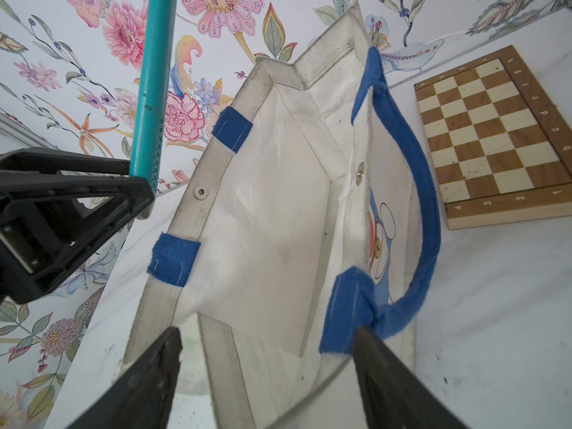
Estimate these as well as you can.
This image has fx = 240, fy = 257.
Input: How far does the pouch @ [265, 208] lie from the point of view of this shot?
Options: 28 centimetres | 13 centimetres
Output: 28 centimetres
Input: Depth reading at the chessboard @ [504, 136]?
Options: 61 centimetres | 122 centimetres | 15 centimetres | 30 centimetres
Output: 30 centimetres
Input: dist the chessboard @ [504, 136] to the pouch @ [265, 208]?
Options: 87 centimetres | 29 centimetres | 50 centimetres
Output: 29 centimetres
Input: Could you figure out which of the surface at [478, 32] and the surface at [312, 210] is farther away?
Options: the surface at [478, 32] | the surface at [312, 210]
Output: the surface at [478, 32]
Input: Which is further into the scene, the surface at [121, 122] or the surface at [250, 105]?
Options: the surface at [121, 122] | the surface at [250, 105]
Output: the surface at [121, 122]
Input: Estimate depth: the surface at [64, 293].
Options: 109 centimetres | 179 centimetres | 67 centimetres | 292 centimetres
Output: 67 centimetres
